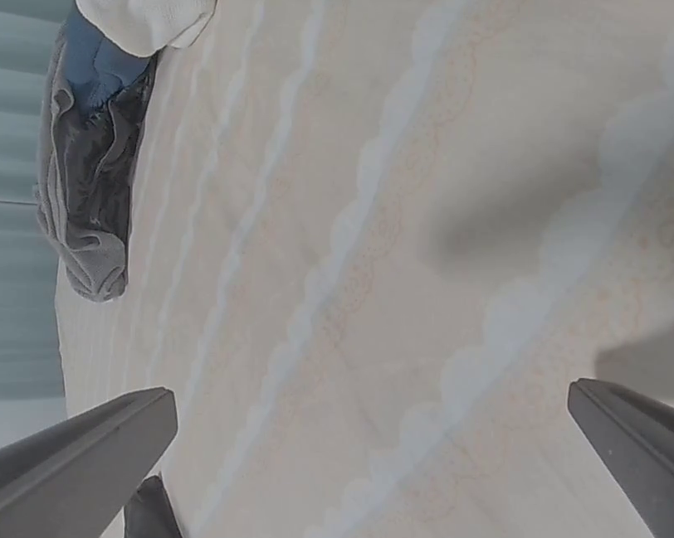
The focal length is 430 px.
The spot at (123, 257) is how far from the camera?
The distance between the lens and the spot at (123, 257) is 19.6 in.

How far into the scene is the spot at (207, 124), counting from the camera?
The picture puts the spot at (207, 124) at a depth of 11.8 in.

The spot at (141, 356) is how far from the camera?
The depth at the spot at (141, 356) is 18.0 in.

